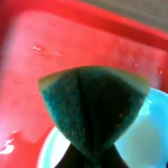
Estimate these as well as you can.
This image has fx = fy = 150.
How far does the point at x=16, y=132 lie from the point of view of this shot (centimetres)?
~17.2 cm
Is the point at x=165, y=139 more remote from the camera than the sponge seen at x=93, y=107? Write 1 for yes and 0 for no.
1
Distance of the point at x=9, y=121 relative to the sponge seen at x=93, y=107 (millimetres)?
~133 mm
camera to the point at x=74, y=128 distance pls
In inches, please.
~2.7 in
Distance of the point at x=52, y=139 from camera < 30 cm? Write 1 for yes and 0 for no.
1
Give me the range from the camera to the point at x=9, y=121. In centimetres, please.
~16.8 cm
